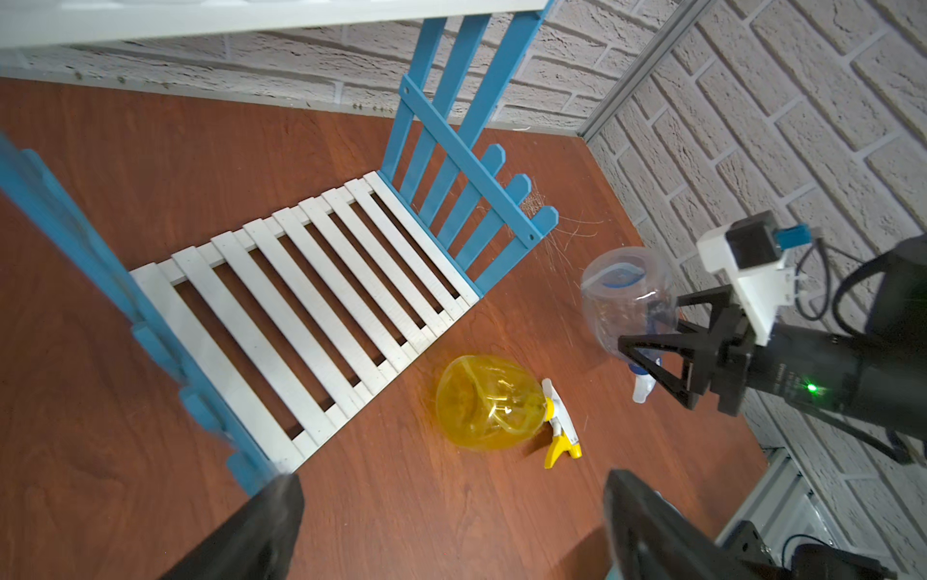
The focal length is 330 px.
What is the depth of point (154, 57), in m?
0.370
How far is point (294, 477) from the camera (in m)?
0.088
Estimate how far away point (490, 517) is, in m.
0.341
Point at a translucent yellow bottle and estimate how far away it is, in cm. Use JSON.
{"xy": [490, 403], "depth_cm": 29.9}
